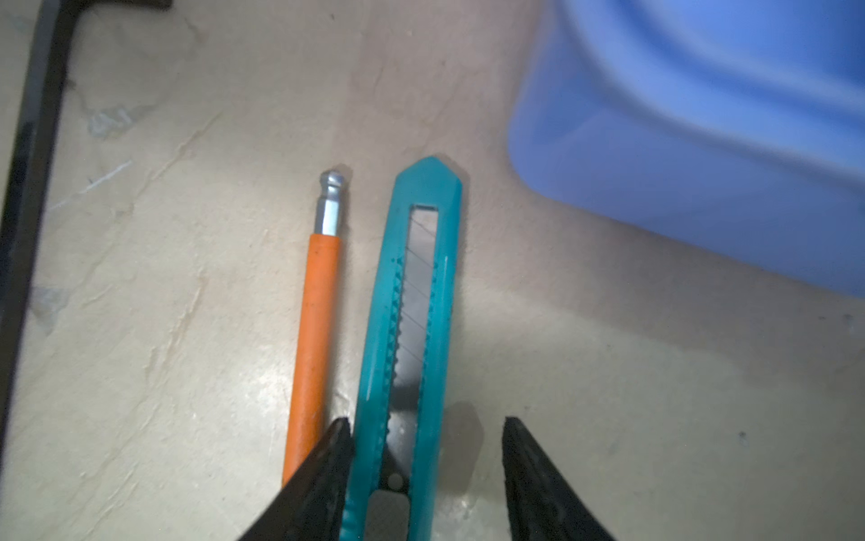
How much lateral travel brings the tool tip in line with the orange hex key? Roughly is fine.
left 4cm
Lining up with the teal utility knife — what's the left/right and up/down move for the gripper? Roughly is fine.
left 0cm, then up 3cm
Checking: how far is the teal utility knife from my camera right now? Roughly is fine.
11cm
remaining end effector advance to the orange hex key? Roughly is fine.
2cm
